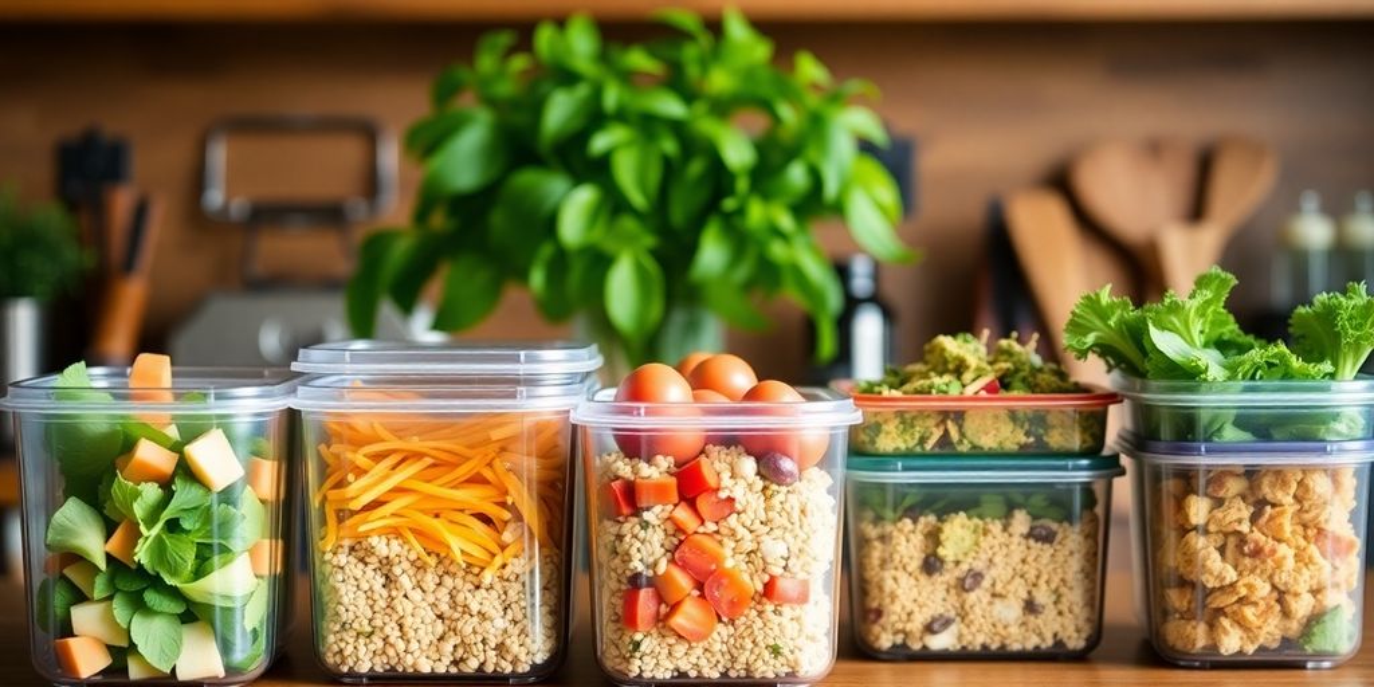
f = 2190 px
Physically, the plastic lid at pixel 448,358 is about 5.4 inches in length.
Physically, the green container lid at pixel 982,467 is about 4.9 inches in length.
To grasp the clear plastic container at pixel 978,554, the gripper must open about 4.5 inches.
